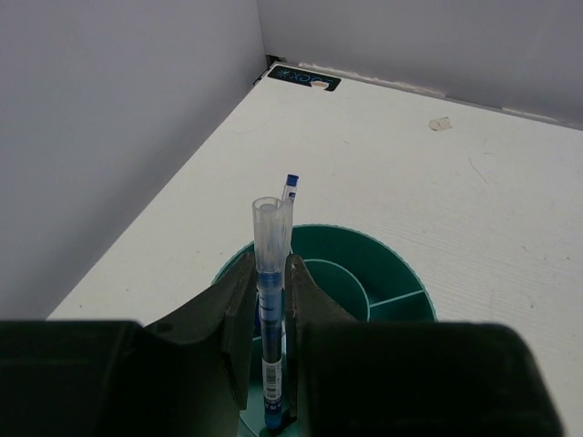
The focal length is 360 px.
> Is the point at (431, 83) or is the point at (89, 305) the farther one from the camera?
The point at (431, 83) sits farther back.
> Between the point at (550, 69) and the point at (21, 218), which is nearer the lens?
The point at (21, 218) sits closer.
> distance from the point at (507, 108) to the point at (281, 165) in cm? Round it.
About 32 cm apart.
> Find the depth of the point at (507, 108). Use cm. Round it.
About 48 cm from the camera.
